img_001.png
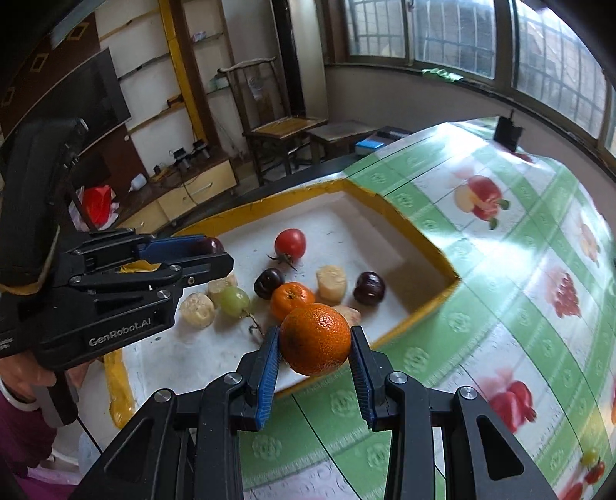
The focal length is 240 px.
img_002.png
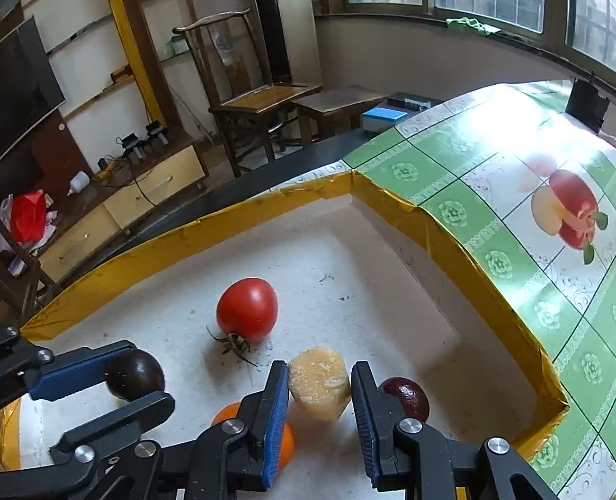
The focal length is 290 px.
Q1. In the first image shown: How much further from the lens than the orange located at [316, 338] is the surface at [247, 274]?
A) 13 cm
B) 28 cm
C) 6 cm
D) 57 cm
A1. A) 13 cm

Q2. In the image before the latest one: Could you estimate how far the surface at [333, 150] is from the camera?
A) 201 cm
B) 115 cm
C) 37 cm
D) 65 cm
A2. B) 115 cm

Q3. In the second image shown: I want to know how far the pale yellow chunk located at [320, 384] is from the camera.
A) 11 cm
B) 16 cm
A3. A) 11 cm

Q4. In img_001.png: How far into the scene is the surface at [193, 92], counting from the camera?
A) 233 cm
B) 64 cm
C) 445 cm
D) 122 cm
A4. D) 122 cm

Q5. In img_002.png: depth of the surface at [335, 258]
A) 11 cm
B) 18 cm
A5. B) 18 cm

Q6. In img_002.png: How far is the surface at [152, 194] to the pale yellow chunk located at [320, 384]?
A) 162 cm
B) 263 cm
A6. A) 162 cm

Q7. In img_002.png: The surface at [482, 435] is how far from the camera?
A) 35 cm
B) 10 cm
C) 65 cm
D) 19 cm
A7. B) 10 cm

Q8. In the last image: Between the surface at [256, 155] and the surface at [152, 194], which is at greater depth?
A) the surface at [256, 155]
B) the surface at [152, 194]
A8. A) the surface at [256, 155]

